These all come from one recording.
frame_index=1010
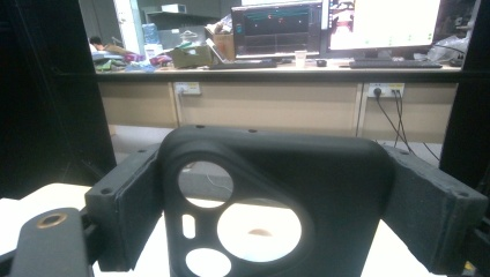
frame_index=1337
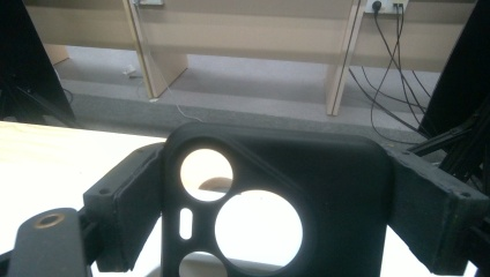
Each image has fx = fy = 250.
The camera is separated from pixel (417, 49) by 1.2 m.
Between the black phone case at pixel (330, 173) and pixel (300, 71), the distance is 2.1 m.
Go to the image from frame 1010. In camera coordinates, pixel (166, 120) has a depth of 1.8 m.
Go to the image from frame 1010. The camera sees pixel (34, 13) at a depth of 1.2 m.
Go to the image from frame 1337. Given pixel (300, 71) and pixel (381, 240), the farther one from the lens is pixel (300, 71).
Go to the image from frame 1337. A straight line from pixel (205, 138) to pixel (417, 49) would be 1.5 m long.
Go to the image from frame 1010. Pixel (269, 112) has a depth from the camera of 1.6 m.
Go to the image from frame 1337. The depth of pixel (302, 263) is 0.1 m.
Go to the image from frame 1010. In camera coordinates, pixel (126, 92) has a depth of 1.8 m.
